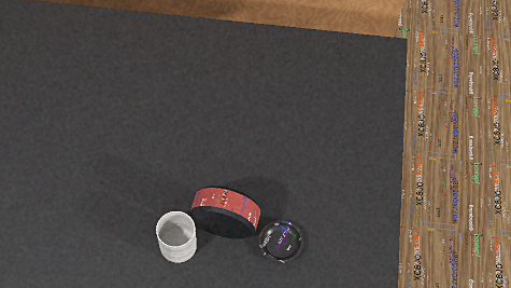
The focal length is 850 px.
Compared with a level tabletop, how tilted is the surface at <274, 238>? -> about 1°
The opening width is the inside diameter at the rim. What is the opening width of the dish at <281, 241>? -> about 5 centimeters
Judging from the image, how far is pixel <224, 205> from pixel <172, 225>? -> about 10 centimeters
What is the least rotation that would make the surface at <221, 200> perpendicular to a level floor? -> about 84°
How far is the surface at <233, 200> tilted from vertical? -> about 75°
